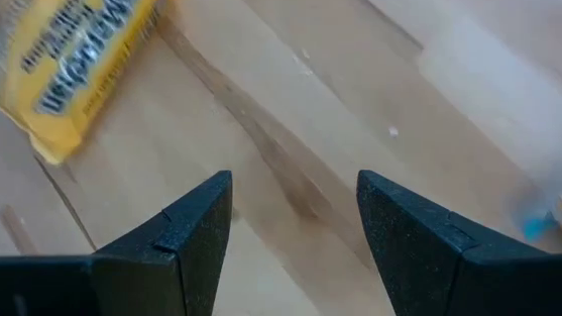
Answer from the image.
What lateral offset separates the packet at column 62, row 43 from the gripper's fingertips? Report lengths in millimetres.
left by 135 mm

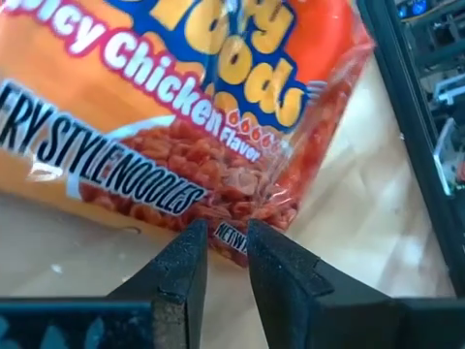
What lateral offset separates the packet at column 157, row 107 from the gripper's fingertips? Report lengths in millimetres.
left by 21 mm

